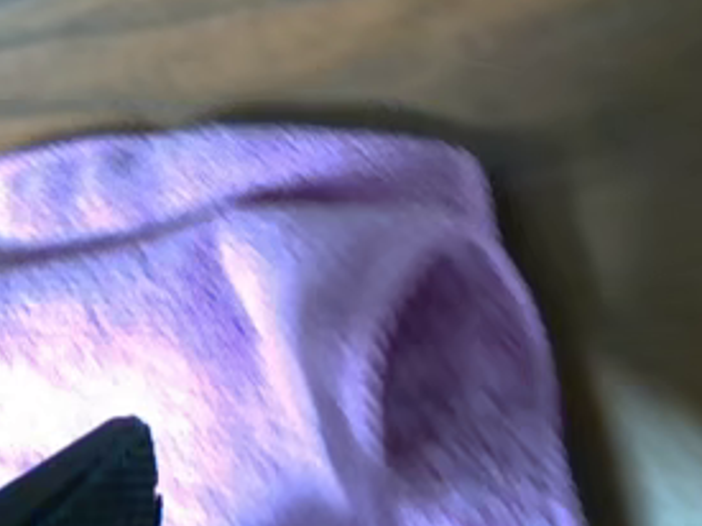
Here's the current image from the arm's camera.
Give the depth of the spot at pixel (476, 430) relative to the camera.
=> 135 mm.
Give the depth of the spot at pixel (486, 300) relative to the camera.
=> 134 mm.
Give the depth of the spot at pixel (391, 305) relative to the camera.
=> 131 mm.
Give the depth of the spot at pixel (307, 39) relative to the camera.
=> 163 mm.
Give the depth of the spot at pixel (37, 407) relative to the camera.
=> 169 mm.
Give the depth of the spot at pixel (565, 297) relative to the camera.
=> 137 mm.
